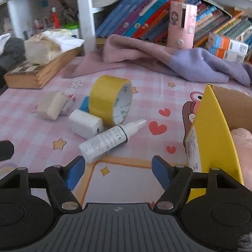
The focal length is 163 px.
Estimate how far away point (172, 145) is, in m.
0.26
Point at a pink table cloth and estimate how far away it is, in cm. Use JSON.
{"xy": [21, 127], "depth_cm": 30.2}
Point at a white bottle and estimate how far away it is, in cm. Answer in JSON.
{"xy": [111, 141], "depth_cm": 23.8}
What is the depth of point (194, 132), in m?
0.22
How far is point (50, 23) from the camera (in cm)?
63.5
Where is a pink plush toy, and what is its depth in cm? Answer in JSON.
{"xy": [250, 149], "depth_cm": 15.2}
